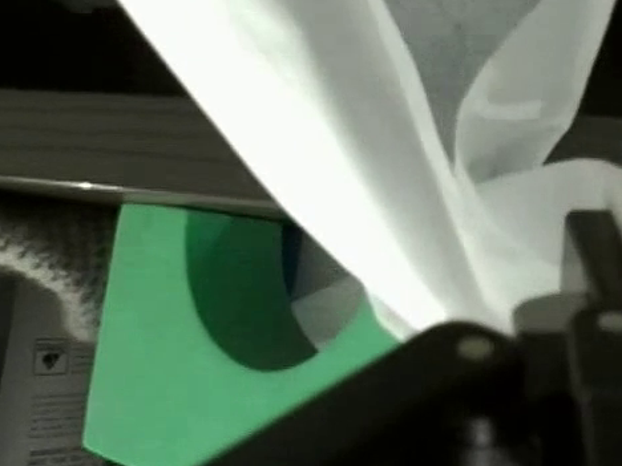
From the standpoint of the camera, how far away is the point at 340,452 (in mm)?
101

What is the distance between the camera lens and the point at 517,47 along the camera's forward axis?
7.68 inches

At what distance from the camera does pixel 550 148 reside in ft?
0.638

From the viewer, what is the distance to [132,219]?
0.999ft

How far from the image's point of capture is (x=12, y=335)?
0.536 metres

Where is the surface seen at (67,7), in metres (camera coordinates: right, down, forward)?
(-0.159, -0.150, 0.663)

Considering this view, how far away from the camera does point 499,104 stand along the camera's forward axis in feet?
0.636

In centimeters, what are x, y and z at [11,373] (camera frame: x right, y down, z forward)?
(-15.3, 7.2, 54.0)

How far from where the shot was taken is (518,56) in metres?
0.195

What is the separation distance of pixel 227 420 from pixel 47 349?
32.0 centimetres

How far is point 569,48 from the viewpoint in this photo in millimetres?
195

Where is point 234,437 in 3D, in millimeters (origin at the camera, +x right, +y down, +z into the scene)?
(-18, 51, 254)

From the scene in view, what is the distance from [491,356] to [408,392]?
12mm

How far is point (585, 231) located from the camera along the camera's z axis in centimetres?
15.4

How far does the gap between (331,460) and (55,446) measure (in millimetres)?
494
